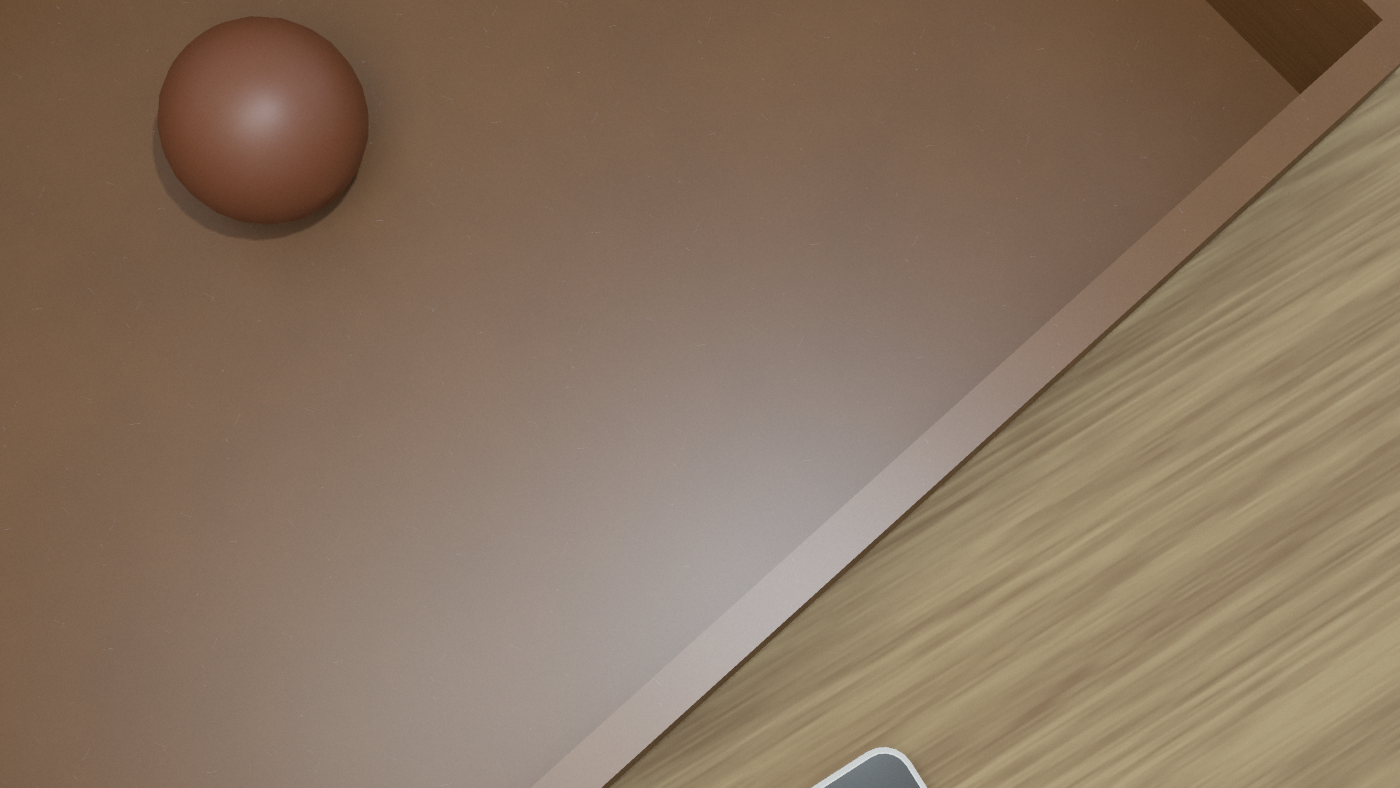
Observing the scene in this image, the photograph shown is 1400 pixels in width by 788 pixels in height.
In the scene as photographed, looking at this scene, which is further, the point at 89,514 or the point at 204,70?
the point at 89,514

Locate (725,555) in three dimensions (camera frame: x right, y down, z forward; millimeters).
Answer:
(8, 53, 615)

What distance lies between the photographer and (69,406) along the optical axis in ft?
2.04

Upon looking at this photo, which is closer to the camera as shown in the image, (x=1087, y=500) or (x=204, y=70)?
(x=204, y=70)

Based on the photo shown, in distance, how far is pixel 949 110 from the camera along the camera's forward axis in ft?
2.12

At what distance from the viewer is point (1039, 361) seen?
554 mm

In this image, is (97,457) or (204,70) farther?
(97,457)

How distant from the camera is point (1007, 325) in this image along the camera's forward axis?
0.63 m

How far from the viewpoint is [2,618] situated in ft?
2.00

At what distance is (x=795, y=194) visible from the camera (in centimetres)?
63.9

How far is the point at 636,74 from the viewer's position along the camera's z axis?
2.122 feet

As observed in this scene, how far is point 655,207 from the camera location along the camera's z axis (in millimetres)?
638

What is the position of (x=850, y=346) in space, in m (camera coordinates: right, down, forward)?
(0.050, -0.016, 0.629)

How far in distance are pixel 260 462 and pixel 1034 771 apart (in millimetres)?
272

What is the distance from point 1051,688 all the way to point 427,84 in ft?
0.96

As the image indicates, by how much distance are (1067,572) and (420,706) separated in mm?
216

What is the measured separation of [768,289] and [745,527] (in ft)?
0.27

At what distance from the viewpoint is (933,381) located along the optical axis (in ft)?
2.06

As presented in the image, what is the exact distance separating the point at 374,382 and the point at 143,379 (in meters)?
0.08

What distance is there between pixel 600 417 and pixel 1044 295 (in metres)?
0.15

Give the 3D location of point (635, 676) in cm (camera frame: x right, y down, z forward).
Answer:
(-2.1, 9.1, 60.7)
